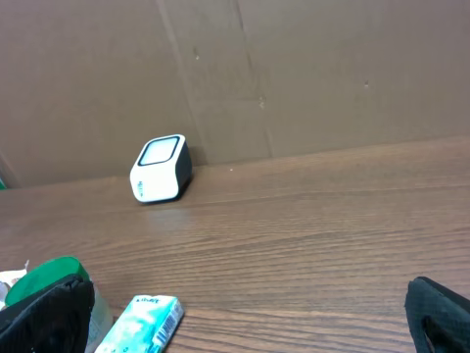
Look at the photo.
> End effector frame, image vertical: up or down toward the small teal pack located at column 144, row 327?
From the wrist cam's viewpoint, getting the tool on the small teal pack located at column 144, row 327 means going down.
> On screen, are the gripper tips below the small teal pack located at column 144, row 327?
No.
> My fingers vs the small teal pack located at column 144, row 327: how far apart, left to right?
The horizontal offset in the image from the tool tip to the small teal pack located at column 144, row 327 is 10.5 cm to the left.
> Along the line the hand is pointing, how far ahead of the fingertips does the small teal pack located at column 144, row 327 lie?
The forward offset of the small teal pack located at column 144, row 327 from the gripper's fingertips along the gripper's axis is 13.7 cm.
